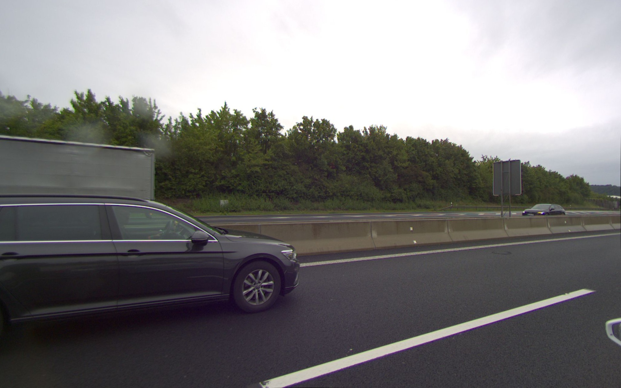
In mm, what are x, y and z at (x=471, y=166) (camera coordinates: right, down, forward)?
(32200, -5915, 64530)

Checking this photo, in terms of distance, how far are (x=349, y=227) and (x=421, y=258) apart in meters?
2.24

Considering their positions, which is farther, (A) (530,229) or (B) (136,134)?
(B) (136,134)

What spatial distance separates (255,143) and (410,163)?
28.6 meters

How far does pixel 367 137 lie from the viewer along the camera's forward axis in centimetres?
5064

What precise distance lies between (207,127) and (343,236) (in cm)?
3186

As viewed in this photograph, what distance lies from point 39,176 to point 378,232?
51.7 ft

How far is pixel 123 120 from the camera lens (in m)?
30.8

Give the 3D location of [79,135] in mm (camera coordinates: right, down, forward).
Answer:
(-20767, -5231, 28346)

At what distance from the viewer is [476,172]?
64.2m

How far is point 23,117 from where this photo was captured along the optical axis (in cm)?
2660

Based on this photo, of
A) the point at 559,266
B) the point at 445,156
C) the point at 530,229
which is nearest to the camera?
the point at 559,266

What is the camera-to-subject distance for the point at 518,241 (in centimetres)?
1098

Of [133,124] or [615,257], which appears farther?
[133,124]

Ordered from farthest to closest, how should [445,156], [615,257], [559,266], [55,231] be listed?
[445,156] → [615,257] → [559,266] → [55,231]

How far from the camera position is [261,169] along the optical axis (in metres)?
36.7

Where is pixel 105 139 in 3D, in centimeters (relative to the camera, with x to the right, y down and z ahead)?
(-1971, -522, 3034)

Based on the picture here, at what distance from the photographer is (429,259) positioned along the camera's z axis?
763 centimetres

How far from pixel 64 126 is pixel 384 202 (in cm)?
3698

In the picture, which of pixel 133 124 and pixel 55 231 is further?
pixel 133 124

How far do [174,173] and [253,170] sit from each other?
19009 millimetres

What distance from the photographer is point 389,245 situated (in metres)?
9.69

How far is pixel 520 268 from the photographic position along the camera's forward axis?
22.0 ft
